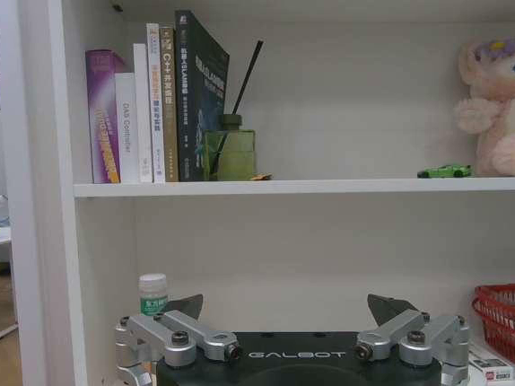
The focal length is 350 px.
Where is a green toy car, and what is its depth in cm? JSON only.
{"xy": [444, 171], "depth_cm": 54.3}
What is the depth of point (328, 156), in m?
0.733
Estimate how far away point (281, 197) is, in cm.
71.5
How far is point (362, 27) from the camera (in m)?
0.709
